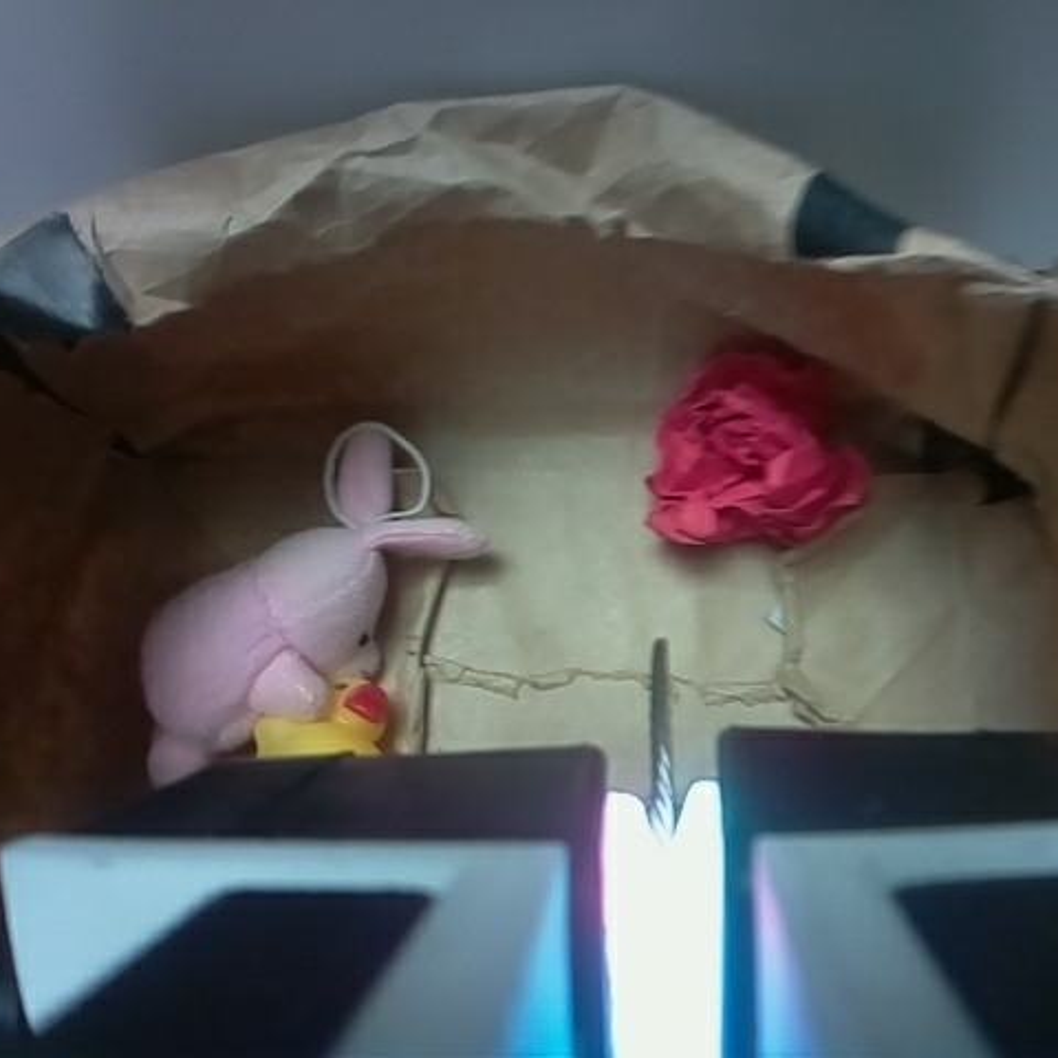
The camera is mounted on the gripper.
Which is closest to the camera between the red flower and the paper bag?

It's the paper bag.

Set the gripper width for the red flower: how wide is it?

I'd estimate 5.1 centimetres.

